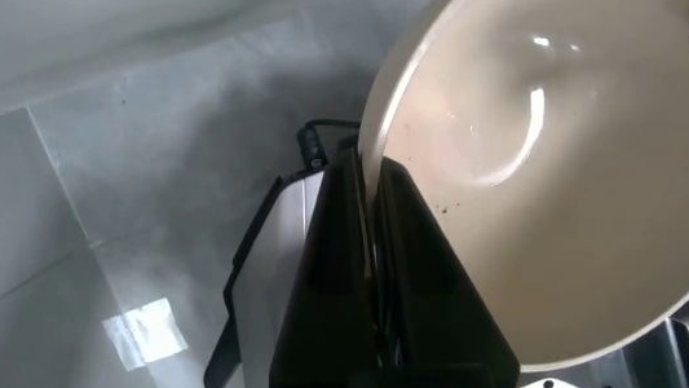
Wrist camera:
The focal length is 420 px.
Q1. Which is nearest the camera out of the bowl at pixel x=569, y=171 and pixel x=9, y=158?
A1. the bowl at pixel x=569, y=171

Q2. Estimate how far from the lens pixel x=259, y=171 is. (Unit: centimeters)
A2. about 69.2 cm

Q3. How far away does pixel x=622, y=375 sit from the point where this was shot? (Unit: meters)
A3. about 0.324 m

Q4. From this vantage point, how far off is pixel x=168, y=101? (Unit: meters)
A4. about 0.636 m

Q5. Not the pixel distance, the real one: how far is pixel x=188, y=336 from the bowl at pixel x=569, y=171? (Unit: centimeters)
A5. about 74.8 cm

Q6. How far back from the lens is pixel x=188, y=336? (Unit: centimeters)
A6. about 76.4 cm

